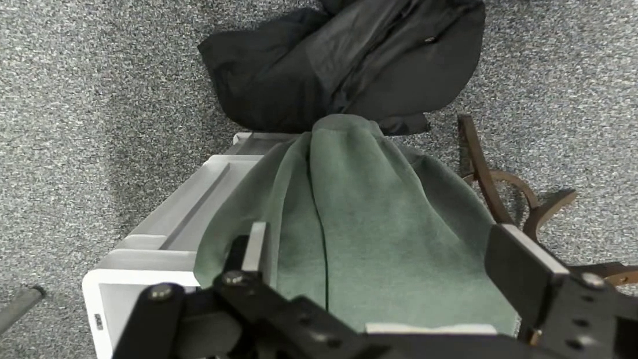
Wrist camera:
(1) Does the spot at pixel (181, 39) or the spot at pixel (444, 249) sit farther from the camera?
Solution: The spot at pixel (181, 39)
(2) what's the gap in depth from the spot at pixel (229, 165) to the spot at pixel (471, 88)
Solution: 29.6cm
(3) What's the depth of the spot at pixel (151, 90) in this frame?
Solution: 101.6cm
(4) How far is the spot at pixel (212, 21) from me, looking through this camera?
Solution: 97.2cm
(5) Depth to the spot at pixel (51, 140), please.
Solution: 104.9cm
